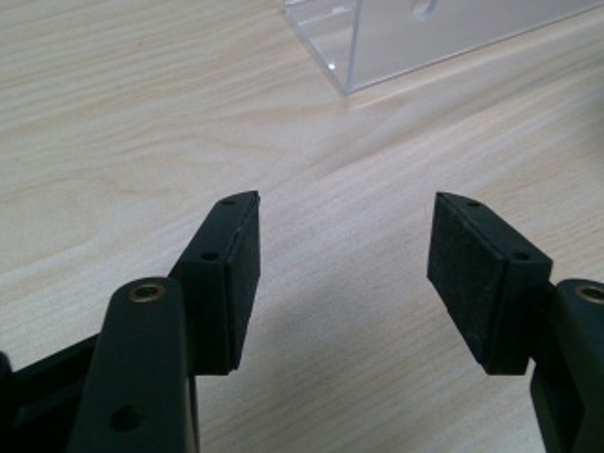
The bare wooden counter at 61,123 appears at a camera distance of 6 inches.
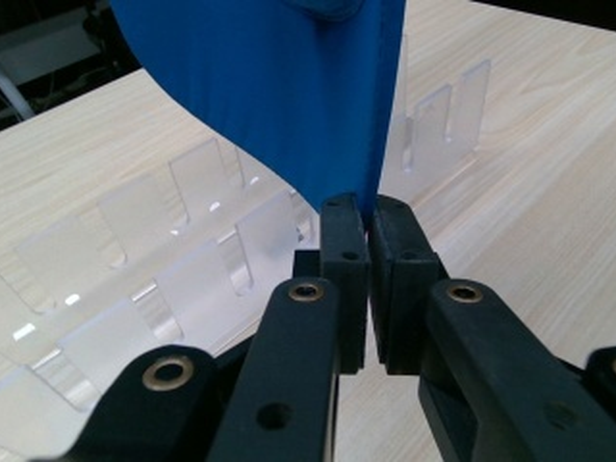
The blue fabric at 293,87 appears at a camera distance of 6 inches.
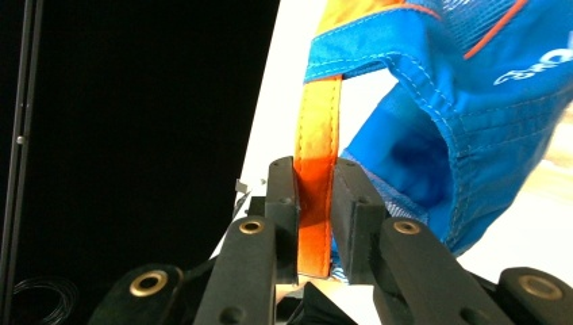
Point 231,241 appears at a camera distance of 3 inches.
